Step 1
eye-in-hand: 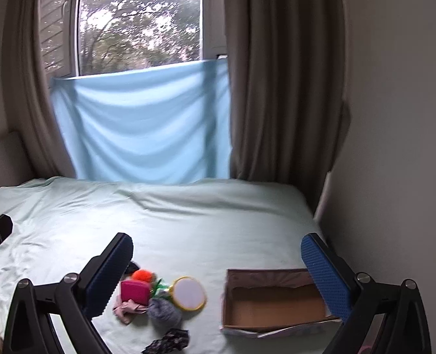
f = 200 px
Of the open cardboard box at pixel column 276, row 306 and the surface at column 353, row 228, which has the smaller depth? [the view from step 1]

The open cardboard box at pixel column 276, row 306.

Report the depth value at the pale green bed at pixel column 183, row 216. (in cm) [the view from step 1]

77.5 centimetres.

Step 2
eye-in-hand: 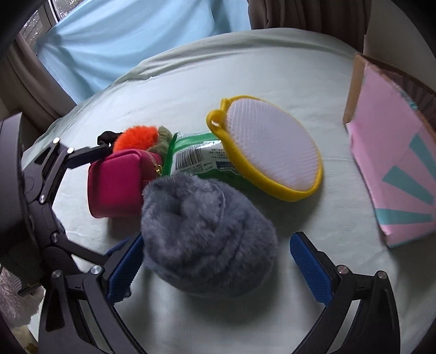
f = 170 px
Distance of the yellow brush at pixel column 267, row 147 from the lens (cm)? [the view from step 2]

12.0 centimetres.

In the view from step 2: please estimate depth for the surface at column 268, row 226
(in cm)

9.5 centimetres.

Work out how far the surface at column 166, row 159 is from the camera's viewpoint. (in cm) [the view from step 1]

113.2 centimetres.

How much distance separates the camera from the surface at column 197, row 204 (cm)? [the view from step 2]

9.0 centimetres.

